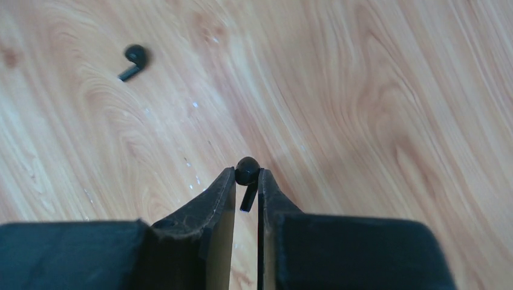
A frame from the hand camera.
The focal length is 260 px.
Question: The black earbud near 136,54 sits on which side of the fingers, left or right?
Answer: left

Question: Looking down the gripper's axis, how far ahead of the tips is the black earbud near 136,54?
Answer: 9.3 cm

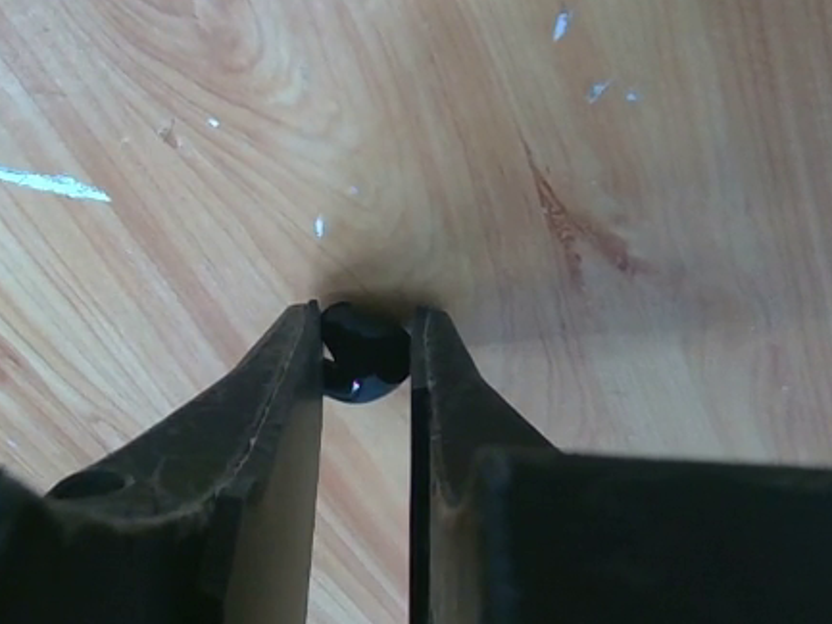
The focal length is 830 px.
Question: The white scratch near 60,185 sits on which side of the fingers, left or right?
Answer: left

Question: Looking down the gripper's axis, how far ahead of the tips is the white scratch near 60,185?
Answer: 1.9 cm

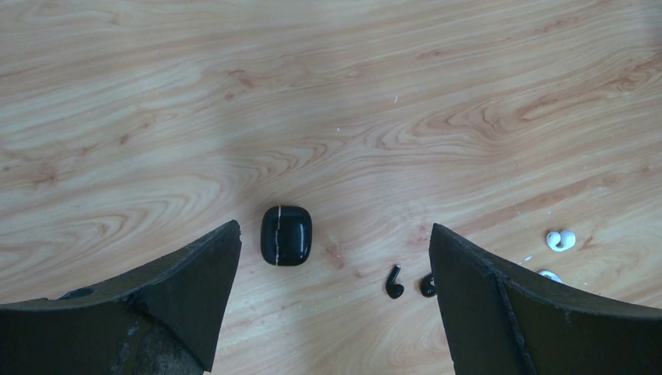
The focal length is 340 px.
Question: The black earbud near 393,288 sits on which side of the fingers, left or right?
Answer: right

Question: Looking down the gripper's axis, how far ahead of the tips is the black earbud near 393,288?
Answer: 5.2 cm

